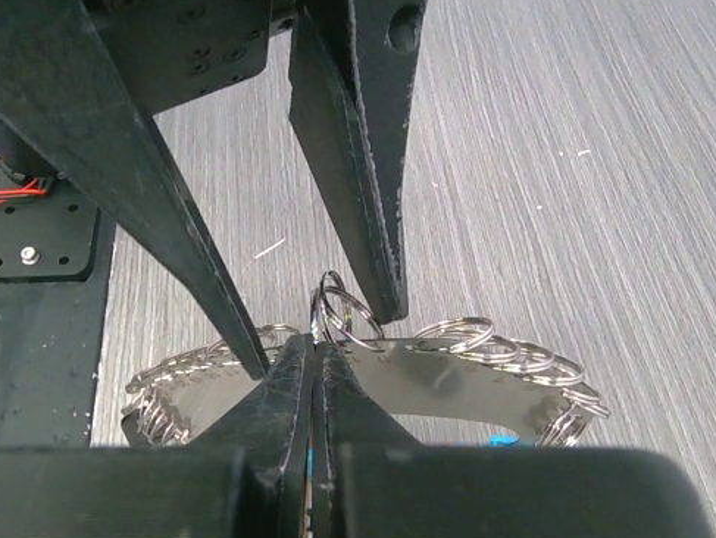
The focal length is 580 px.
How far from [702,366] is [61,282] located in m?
0.390

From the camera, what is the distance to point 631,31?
0.512 m

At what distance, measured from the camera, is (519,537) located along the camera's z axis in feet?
0.103

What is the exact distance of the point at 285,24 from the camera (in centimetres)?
14.2

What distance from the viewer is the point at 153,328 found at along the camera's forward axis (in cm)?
33.2

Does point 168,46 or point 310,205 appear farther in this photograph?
point 310,205

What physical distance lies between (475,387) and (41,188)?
322 mm

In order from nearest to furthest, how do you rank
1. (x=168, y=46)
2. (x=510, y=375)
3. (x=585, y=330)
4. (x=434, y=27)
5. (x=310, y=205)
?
(x=168, y=46) < (x=510, y=375) < (x=585, y=330) < (x=310, y=205) < (x=434, y=27)

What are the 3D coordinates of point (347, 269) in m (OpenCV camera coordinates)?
(-0.007, 0.001, 0.365)

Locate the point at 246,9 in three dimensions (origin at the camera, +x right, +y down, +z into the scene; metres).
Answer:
(-0.025, -0.057, 0.127)

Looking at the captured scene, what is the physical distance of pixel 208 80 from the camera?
150 millimetres

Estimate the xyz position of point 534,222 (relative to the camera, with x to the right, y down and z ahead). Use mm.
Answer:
(118, -31, 397)

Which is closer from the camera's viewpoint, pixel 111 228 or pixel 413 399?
pixel 413 399

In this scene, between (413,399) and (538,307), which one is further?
(538,307)

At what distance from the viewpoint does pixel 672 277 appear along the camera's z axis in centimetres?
38.4

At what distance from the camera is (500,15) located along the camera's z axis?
20.05 inches

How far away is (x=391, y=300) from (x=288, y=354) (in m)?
0.035

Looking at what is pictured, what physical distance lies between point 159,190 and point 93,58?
1.12 inches

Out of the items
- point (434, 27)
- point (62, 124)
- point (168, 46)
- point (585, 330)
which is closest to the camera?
point (62, 124)

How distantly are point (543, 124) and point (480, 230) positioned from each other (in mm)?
117

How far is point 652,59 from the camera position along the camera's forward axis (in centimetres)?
49.6

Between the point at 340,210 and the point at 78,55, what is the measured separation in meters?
0.078

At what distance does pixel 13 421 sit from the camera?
0.295 m
